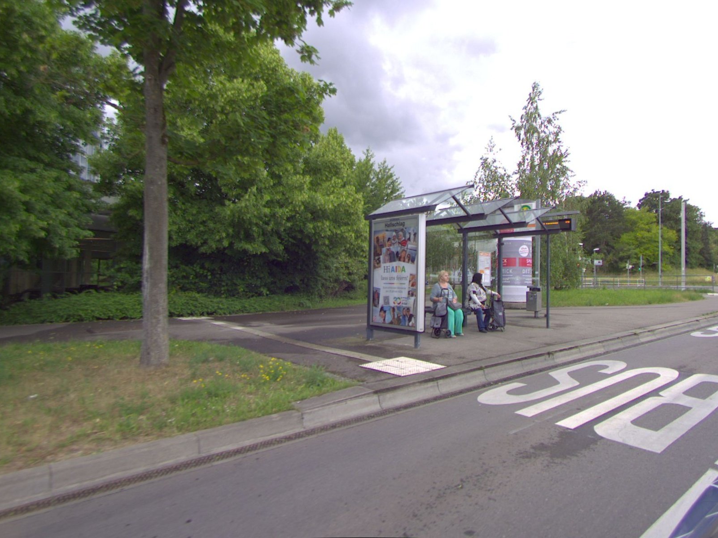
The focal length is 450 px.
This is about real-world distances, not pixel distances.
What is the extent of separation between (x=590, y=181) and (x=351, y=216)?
18.4 metres

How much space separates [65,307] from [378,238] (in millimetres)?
8998

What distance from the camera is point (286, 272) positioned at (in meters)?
18.8

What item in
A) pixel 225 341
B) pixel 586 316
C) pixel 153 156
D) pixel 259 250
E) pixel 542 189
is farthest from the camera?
pixel 542 189

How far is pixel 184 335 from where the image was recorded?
961cm

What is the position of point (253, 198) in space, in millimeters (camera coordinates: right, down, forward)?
(-3274, -2102, 13896)

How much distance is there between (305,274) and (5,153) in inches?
419

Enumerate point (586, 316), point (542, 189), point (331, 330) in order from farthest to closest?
point (542, 189) → point (586, 316) → point (331, 330)

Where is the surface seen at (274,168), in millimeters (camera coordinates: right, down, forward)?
(-3048, -3505, 16166)

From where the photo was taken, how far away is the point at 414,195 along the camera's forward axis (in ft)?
29.0

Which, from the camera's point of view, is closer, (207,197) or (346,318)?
(346,318)

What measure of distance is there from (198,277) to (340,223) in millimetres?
5600

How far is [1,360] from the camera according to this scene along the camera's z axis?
20.9ft

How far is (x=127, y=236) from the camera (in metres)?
15.6

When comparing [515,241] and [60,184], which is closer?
[60,184]

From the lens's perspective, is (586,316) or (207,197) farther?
(207,197)

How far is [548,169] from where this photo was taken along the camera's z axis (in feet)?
66.1

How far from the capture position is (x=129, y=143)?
6494 mm

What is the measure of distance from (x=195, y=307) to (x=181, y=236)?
7.63 feet

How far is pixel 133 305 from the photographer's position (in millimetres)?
13197

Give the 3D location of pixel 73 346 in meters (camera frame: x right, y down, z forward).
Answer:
(-4.96, 1.29, 7.86)

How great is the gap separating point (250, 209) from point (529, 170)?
46.1ft

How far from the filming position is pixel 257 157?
22.7 feet
